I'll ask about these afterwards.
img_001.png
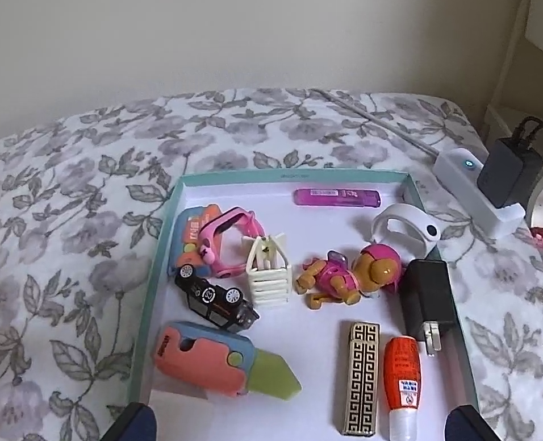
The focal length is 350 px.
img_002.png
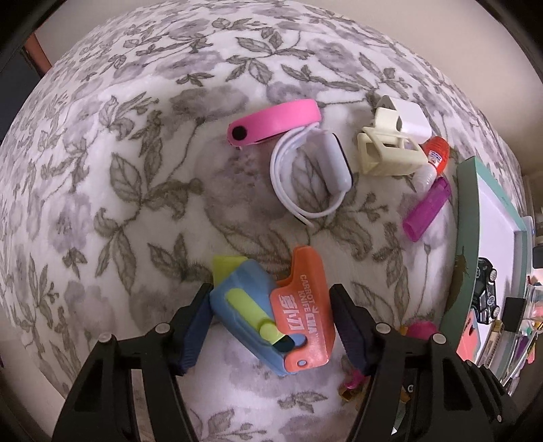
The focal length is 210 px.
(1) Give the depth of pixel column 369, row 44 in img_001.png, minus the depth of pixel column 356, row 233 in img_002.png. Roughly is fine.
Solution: 14 inches
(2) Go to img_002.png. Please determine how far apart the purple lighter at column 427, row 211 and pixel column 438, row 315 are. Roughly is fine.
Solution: 4 inches
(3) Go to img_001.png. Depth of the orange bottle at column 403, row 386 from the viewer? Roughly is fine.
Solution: 8 inches
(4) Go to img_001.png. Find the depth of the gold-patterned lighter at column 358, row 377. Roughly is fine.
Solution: 8 inches
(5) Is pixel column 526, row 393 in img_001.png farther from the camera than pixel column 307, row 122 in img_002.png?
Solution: yes
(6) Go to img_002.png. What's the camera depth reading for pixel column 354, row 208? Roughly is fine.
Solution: 5 inches
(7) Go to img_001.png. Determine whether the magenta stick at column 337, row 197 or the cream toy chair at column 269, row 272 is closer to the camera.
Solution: the cream toy chair
